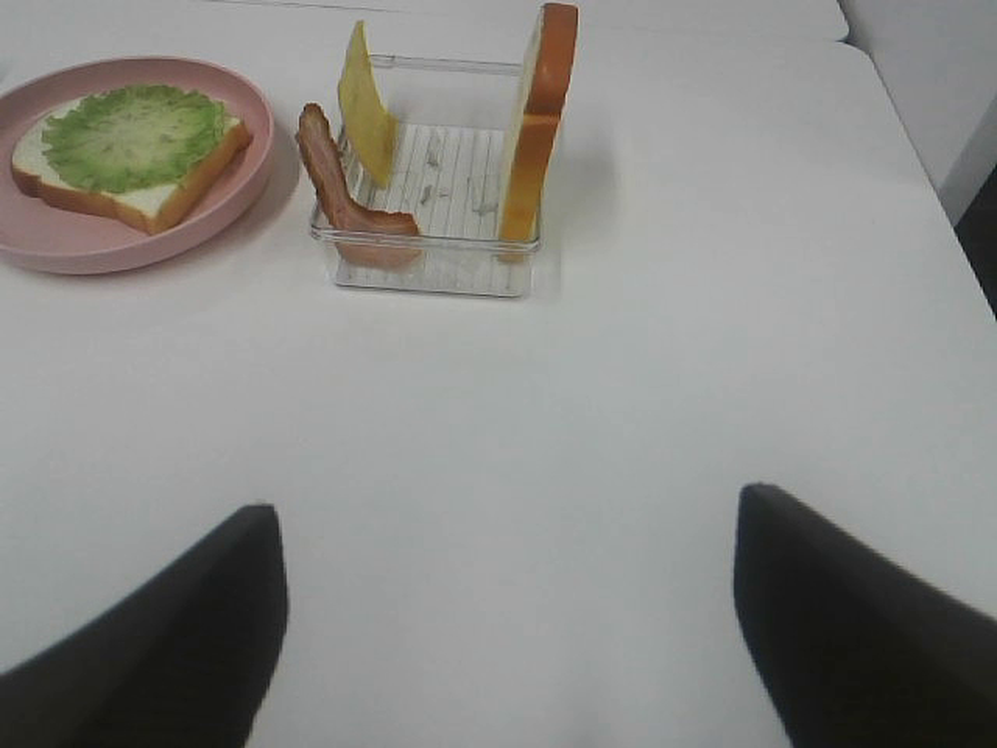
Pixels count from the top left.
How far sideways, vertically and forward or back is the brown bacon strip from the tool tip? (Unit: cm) left: 9.3 cm, then up: 1.7 cm, then forward: 35.2 cm
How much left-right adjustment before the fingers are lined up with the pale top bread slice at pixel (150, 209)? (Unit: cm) left: 20.4 cm
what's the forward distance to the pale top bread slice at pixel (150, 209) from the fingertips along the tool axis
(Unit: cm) 38.0 cm
